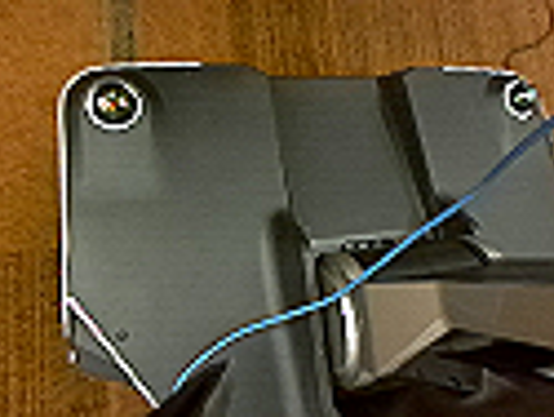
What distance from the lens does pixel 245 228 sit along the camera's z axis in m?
0.431

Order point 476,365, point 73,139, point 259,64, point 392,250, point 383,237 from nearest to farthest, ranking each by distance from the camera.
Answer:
point 476,365 < point 392,250 < point 73,139 < point 383,237 < point 259,64

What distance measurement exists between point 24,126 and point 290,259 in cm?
51.8

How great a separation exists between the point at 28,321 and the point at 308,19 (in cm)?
73.9

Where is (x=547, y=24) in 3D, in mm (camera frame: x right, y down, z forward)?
(692, -472, 1001)

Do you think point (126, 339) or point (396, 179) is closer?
point (126, 339)

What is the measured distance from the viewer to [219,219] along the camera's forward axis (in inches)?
16.89

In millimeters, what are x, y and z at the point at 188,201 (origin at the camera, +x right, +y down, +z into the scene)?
(-93, -7, 428)

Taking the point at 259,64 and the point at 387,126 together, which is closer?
the point at 387,126

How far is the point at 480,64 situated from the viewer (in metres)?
0.930

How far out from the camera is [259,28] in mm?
789

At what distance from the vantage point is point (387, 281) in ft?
1.055

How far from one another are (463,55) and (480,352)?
84.5 cm

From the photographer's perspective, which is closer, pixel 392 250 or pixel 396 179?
pixel 392 250

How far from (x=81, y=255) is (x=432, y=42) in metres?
0.851

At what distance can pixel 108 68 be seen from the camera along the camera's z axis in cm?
43.0

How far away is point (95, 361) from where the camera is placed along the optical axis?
0.382 m

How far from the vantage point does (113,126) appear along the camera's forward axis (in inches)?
16.38

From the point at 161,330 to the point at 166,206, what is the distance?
0.124m

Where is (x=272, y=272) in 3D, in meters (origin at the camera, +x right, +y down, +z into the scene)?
(-0.004, 0.068, 0.423)

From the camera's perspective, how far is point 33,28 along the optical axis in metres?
0.683

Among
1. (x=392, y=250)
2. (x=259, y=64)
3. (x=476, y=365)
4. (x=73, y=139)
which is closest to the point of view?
(x=476, y=365)

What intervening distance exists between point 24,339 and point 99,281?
34.0cm
